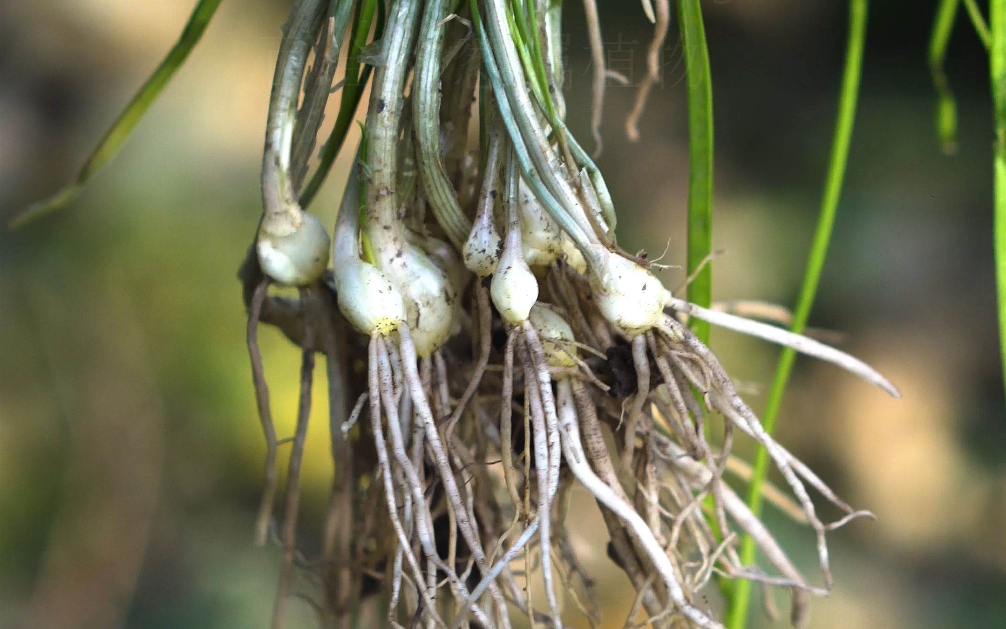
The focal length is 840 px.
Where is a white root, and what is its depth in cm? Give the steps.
Pixel: (447, 468)
Edge pixels: (398, 329), (504, 628)
Apparent size = sqrt((504 - 398)^2 + (628 - 329)^2) = 317 px
Real size: about 5.2 cm
Distance from the camera = focal length * real size / apparent size = 840 * 5.2 / 317 = 13.8 cm
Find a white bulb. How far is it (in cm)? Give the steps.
Pixel: (423, 296)
Edge pixels: (404, 243), (440, 345)
Apparent size = sqrt((440 - 404)^2 + (345 - 243)^2) = 108 px
Real size: about 1.8 cm
Distance from the camera = focal length * real size / apparent size = 840 * 1.8 / 108 = 14.0 cm
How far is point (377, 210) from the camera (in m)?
0.139
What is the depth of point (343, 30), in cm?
14.0
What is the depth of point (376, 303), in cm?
13.7
